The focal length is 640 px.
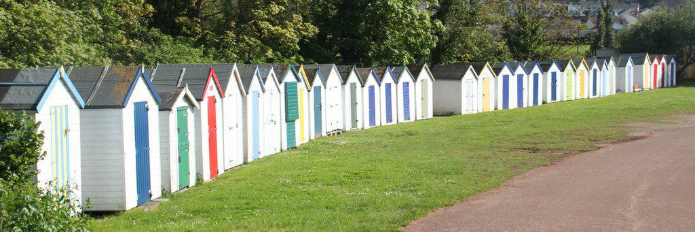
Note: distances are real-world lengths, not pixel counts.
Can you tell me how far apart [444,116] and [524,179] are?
1945cm

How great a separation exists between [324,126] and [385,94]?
18.2 ft

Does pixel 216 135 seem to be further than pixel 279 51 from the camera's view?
No

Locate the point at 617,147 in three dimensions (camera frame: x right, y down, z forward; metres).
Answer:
(7.61, 0.90, 18.03)

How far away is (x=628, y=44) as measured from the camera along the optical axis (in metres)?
62.7

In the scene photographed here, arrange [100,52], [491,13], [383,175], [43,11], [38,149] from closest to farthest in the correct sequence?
1. [38,149]
2. [383,175]
3. [43,11]
4. [100,52]
5. [491,13]

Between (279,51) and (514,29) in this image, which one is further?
(514,29)

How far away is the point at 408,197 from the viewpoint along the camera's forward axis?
11.4 meters

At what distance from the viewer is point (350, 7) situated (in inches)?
1515

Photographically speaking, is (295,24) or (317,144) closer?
(317,144)

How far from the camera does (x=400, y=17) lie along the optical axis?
124 ft

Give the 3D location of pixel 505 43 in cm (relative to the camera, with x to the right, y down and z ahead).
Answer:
(1425, -656, 5784)

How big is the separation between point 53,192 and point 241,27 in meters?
24.7

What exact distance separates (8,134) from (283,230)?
12.5 ft

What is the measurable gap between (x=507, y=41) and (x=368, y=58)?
24.9 meters

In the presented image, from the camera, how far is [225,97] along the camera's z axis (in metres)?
15.4

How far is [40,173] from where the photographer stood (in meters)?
9.06

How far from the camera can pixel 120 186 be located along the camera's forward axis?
10891 millimetres

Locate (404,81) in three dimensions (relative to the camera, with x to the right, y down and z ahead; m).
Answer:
(2.56, -1.53, 28.91)

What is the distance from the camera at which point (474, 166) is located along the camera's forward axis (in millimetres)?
15133

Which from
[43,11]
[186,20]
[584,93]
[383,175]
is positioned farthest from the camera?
[584,93]

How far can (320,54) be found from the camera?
38.9 metres

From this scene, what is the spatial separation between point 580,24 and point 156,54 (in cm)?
4718
